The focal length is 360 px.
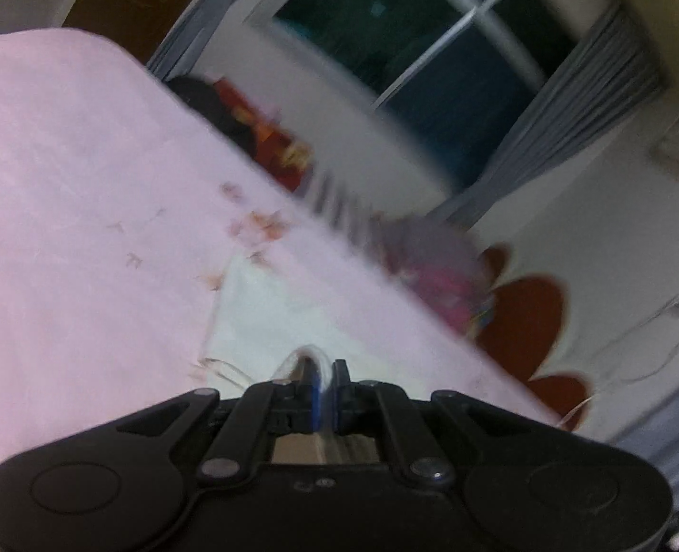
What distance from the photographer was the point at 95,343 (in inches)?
8.21

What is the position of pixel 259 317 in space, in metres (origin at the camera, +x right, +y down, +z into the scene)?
(-0.084, 0.044, 0.365)

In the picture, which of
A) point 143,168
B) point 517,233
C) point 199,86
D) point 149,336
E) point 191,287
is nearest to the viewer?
point 149,336

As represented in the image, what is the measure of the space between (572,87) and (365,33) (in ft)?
4.20

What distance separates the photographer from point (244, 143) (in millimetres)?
1123

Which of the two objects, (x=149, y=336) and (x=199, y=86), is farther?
(x=199, y=86)

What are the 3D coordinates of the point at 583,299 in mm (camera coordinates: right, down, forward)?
(1195, 109, 1434)

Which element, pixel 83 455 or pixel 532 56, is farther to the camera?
pixel 532 56

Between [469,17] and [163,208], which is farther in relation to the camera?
[469,17]

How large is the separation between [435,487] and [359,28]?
2.13 metres

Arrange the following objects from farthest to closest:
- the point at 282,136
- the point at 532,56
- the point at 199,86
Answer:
the point at 532,56 → the point at 282,136 → the point at 199,86

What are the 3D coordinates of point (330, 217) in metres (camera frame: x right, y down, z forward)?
(-0.037, -0.259, 1.548)

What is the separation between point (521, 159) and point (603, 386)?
1376 millimetres

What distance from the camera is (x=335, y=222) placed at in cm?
155.1

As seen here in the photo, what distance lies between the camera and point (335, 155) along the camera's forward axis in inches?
77.42

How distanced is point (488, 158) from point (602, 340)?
1300 millimetres

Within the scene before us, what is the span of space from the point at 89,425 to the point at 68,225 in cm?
17.5

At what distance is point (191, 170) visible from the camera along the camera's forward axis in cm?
43.4

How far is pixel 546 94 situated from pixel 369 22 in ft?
3.65

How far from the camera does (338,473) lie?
0.198ft

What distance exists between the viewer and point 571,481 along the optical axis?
1.89 inches

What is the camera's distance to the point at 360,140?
6.333ft

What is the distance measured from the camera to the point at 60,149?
0.880 feet
